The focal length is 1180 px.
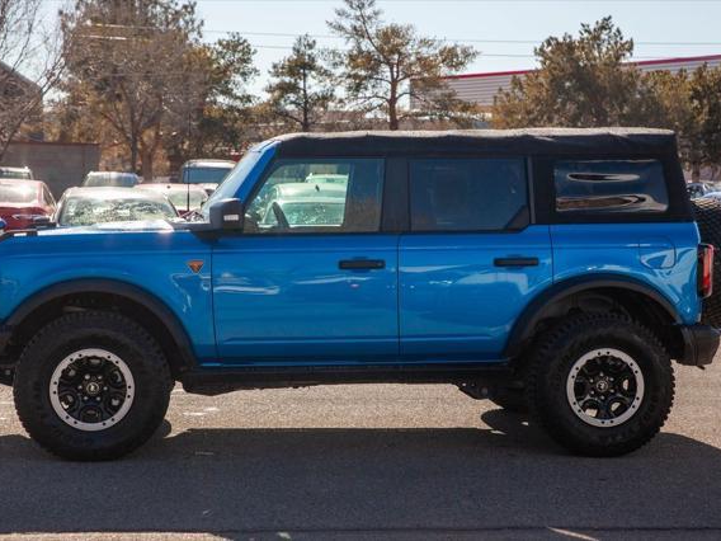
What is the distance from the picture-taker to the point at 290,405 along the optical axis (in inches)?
338

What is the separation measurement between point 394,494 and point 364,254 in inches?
56.7

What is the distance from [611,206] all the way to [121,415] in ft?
10.3

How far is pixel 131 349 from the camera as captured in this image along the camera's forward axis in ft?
21.9

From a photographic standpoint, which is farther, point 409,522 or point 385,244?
point 385,244

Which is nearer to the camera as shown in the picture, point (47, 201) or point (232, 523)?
point (232, 523)

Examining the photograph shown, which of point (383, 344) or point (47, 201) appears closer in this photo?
point (383, 344)

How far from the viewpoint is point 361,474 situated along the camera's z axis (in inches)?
257

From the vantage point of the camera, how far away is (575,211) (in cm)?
707

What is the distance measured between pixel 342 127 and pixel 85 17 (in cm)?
1454

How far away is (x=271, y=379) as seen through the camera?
6.83 metres

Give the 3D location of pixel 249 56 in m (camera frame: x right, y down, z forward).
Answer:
(-5.76, -11.09, 61.15)

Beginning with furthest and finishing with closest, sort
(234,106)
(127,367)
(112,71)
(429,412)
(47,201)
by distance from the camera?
(234,106), (112,71), (47,201), (429,412), (127,367)

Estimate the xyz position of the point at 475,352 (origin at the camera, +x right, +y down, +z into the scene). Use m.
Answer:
(0.68, 0.49, 7.01)

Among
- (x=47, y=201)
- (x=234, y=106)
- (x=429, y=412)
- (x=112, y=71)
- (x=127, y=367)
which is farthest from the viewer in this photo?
(x=234, y=106)

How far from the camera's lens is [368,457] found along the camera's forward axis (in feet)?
22.8

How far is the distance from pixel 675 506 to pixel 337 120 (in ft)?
155

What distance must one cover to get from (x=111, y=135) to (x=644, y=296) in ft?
180

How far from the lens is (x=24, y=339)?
6.99 metres

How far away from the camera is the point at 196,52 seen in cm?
5584

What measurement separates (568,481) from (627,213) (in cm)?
169

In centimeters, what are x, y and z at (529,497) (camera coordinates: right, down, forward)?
(88, 117, 611)

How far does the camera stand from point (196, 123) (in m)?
57.5
